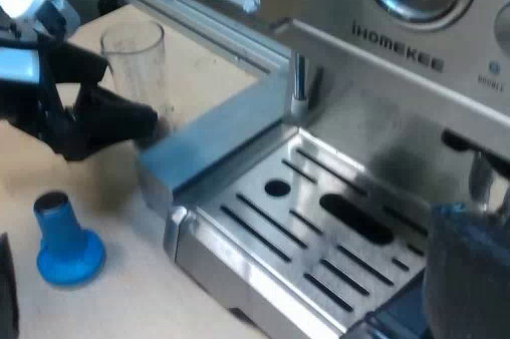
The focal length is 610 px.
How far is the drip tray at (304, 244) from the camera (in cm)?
44.1
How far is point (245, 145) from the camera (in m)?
0.490
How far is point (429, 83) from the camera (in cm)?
22.0
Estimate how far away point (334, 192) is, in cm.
43.6
